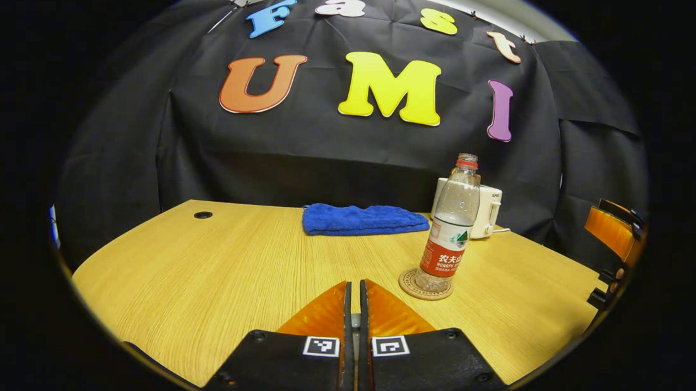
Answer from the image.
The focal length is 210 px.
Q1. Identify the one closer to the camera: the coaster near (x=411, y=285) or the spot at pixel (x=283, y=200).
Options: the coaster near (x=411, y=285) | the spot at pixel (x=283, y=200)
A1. the coaster near (x=411, y=285)

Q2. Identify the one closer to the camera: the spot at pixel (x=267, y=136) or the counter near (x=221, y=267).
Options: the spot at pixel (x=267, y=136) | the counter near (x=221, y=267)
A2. the counter near (x=221, y=267)

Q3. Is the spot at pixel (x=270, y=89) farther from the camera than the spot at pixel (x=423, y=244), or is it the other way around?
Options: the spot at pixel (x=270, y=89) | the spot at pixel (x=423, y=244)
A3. the spot at pixel (x=270, y=89)

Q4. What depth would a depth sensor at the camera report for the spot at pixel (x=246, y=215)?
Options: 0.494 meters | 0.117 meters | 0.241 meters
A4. 0.494 meters

